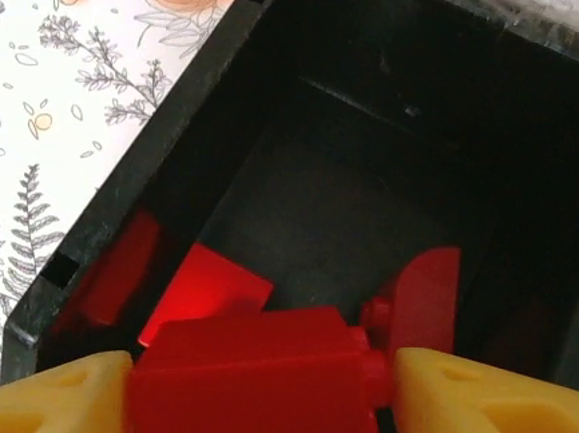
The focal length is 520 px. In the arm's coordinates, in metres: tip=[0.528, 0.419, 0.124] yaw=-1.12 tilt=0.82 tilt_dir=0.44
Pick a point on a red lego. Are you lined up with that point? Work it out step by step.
Red lego: at (252, 404)
Spot straight below the gripper: (264, 374)
Gap right in the image ≈ -0.002 m
Gap up in the image ≈ -0.005 m
Image right, in the arm's axes = (cos(yaw), sin(yaw)) = (cos(-1.12), sin(-1.12)) = (0.436, -0.900)
Image up, in the arm's axes = (-sin(yaw), cos(yaw)) = (0.900, 0.436)
Move = gap right * image right + gap up * image up = -0.002 * (0.436, -0.900) + (-0.005) * (0.900, 0.436) = (-0.005, 0.000) m
New position = tip + move = (0.528, 0.419) + (-0.005, 0.000) = (0.523, 0.419) m
Length of the move = sqrt((-0.005)^2 + 0.000^2) = 0.005 m
Lined up (within 0.02 m)? 0.005 < 0.02, so yes
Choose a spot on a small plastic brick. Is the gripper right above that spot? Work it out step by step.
Small plastic brick: at (210, 286)
Spot straight below the gripper: (264, 374)
Gap right in the image ≈ -0.016 m
Gap up in the image ≈ 0.029 m
Image right, in the arm's axes = (cos(yaw), sin(yaw)) = (cos(-1.12), sin(-1.12)) = (0.436, -0.900)
Image up, in the arm's axes = (-sin(yaw), cos(yaw)) = (0.900, 0.436)
Move = gap right * image right + gap up * image up = -0.016 * (0.436, -0.900) + 0.029 * (0.900, 0.436) = (0.019, 0.027) m
New position = tip + move = (0.528, 0.419) + (0.019, 0.027) = (0.547, 0.446) m
Length of the move = sqrt(0.019^2 + 0.027^2) = 0.033 m
Lined up (within 0.02 m)? 0.033 >= 0.02, so no
